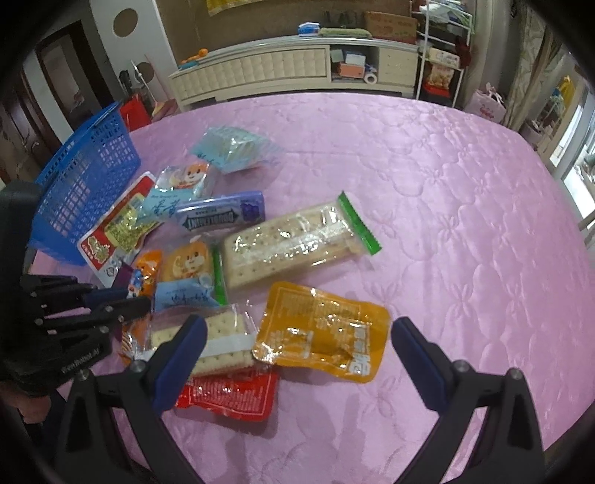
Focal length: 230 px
Could you figure out which of pixel <233, 378> and pixel <363, 222> is farther away?
That's pixel <363, 222>.
From pixel <473, 223>, how far is pixel <223, 191>?
About 26.9 centimetres.
I need to know which of pixel <223, 191> and pixel <276, 84> is farther from the camera.
Looks like pixel <276, 84>.
What depth does the camera see pixel <222, 90> at?
Pixel <222, 90> sits about 118.5 centimetres away.
What's the depth to pixel <222, 338>?
The depth is 14.6 centimetres.
